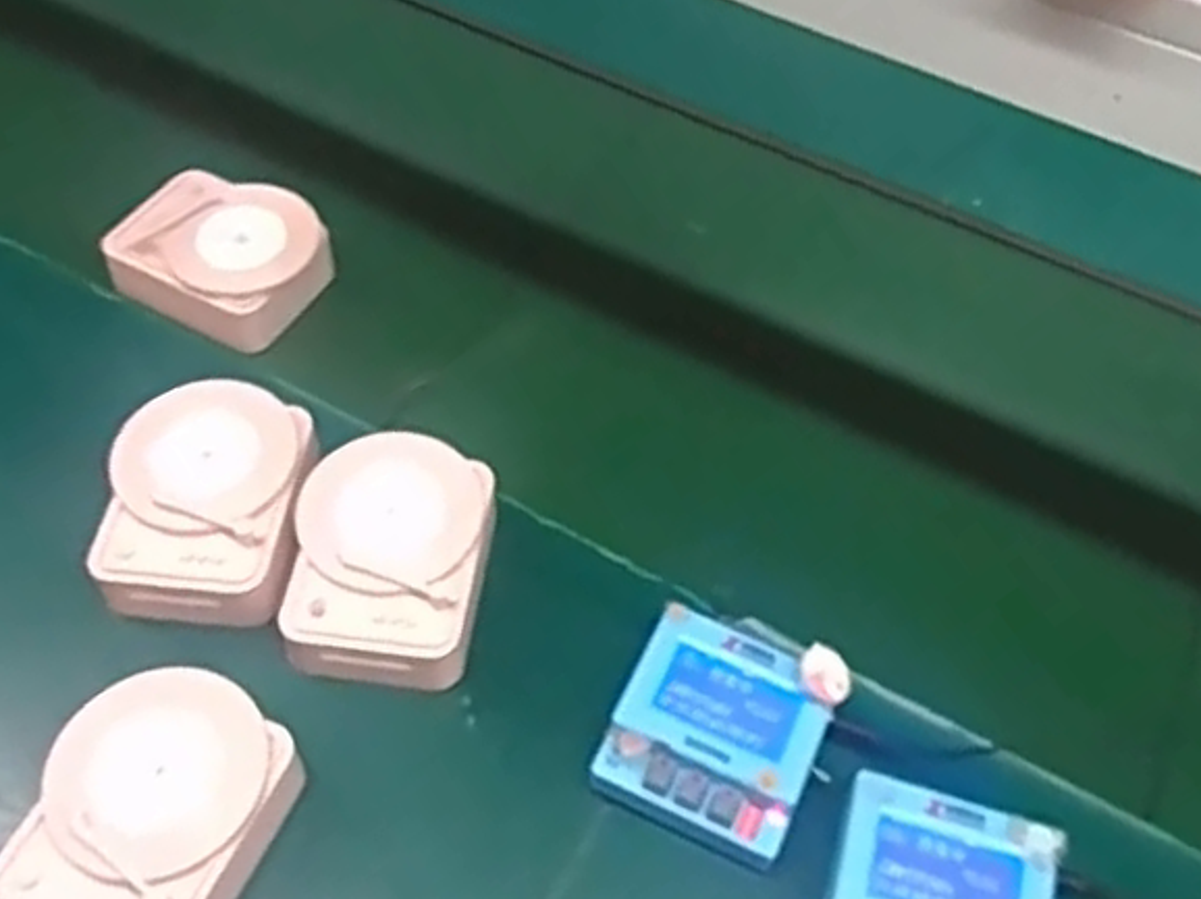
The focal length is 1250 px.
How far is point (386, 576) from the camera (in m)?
0.686
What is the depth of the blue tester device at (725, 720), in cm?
66.0
